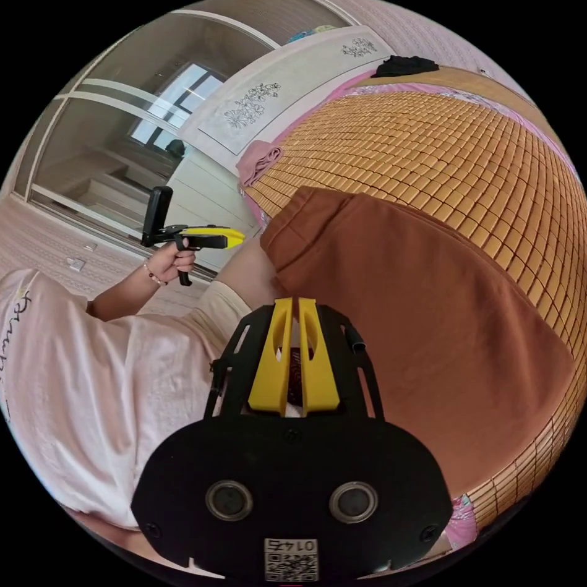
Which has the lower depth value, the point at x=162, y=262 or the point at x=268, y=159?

the point at x=162, y=262

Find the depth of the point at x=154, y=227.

23.9 cm

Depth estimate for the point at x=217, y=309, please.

28.8 cm

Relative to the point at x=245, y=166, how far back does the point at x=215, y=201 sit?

49.4 cm

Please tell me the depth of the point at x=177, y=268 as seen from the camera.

29.8 cm

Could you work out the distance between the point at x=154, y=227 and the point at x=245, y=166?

77.1 cm

